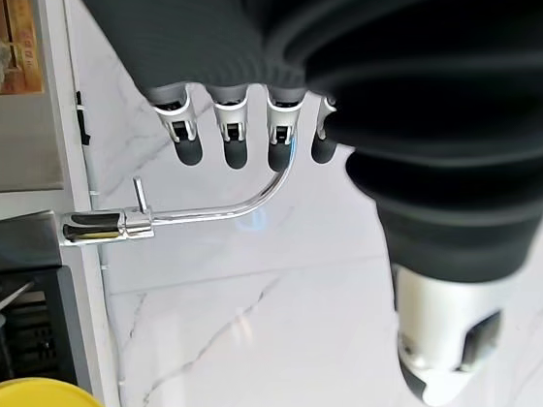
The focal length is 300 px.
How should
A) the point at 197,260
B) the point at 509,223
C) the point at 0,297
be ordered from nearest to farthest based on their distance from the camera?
the point at 509,223 → the point at 0,297 → the point at 197,260

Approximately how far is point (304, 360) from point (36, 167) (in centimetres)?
56.6

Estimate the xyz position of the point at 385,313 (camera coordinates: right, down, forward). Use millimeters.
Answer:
(256, 249, 665)

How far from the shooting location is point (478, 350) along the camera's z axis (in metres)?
0.079

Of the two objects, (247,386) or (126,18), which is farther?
(247,386)

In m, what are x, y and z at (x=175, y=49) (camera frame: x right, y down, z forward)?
(-0.022, -0.036, 0.073)

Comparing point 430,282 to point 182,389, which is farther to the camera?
point 182,389

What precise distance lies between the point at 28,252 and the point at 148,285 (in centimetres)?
21.6

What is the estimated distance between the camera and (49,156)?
37.8cm

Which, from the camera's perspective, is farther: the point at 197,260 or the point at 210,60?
the point at 197,260

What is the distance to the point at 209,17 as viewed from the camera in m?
0.061

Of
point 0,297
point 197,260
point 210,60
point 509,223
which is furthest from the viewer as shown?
point 197,260

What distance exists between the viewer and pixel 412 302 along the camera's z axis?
0.074 meters

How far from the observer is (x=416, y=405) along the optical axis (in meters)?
0.707

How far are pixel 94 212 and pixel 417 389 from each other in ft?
1.260

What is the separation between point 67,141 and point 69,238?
14.2cm

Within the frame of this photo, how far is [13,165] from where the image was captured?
0.365m

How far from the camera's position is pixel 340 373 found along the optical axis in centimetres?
64.2

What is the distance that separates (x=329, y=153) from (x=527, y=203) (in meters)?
0.123

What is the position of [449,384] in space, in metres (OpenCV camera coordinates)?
(0.059, 0.060, 0.096)

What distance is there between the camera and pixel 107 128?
491 millimetres

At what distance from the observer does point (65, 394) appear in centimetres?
28.7

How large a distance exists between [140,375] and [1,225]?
1.156 ft
